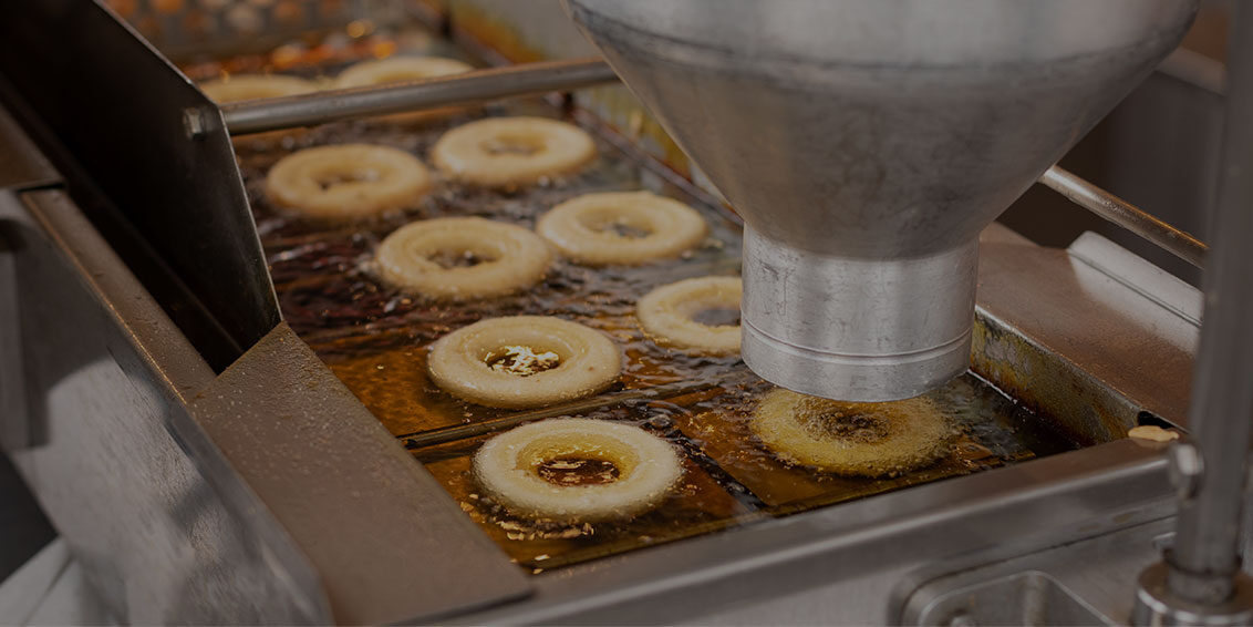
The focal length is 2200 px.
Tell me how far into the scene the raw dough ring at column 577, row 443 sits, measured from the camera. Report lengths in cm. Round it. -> Roughly 102 cm.
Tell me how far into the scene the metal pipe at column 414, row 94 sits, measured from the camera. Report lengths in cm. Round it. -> Roughly 117 cm.
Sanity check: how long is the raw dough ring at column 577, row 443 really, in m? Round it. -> around 0.09 m
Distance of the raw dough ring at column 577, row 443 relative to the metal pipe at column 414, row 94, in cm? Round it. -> The distance is about 25 cm.
